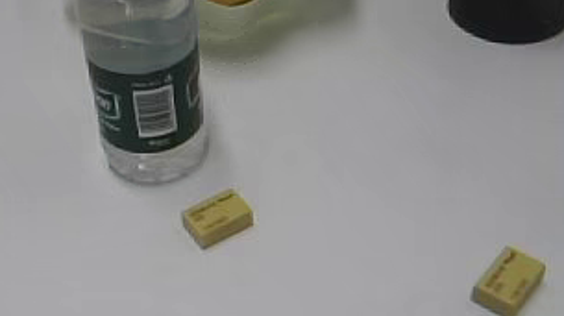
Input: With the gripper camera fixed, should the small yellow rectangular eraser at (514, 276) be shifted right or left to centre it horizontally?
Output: Left
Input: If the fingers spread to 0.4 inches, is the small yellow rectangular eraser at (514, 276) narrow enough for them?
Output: No
